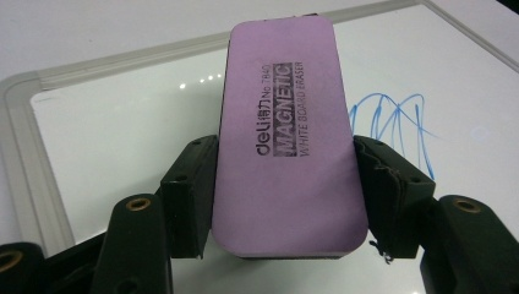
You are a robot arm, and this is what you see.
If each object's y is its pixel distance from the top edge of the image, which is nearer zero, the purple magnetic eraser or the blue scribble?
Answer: the blue scribble
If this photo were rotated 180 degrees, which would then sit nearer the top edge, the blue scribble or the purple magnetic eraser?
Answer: the purple magnetic eraser
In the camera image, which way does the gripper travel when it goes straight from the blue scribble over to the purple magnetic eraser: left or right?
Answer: left
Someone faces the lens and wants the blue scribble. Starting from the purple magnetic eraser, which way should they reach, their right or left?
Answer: left
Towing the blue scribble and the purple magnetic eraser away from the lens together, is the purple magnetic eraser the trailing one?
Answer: yes
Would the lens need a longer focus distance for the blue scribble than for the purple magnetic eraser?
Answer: yes
